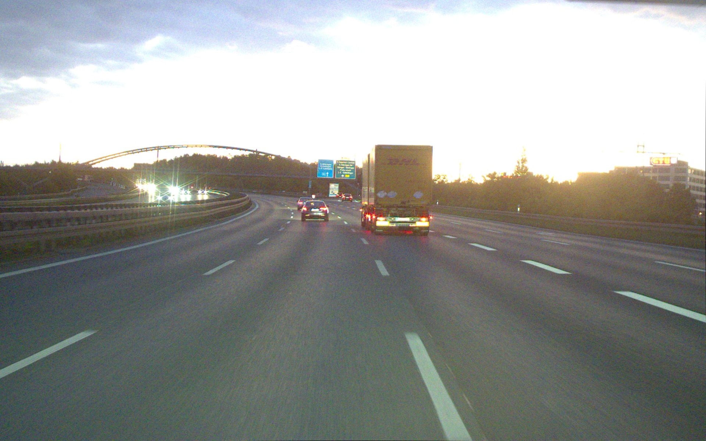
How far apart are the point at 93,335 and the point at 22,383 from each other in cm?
373

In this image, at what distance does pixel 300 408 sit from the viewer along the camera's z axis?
30.8 ft

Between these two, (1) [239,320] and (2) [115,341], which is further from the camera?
(1) [239,320]

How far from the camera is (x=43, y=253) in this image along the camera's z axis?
31.5 metres

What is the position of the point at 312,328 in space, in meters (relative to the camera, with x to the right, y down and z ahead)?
(-0.46, 1.34, 15.19)

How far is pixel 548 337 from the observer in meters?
14.2

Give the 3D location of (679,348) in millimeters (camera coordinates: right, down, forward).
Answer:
(3448, 1386, 13208)

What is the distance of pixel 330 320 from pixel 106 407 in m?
7.23

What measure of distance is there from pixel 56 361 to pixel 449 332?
4843 mm

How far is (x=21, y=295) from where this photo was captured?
1998 cm

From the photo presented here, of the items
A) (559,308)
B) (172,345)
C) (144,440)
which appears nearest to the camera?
(144,440)

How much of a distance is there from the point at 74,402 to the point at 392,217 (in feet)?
148

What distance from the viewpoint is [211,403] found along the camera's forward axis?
9.53 m

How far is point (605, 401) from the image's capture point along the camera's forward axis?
31.6 feet

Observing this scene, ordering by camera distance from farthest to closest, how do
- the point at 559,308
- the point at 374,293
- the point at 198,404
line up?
the point at 374,293 → the point at 559,308 → the point at 198,404

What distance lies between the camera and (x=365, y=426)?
8644mm

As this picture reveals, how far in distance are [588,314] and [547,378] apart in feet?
21.4

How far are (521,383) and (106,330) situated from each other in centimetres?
604

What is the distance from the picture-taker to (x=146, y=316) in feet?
54.7

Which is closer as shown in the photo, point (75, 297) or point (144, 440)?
point (144, 440)

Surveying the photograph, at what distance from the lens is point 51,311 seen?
17164 mm

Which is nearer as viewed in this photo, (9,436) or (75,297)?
(9,436)

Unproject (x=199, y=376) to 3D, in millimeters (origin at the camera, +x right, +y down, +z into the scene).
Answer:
(-1324, 1391, 11010)
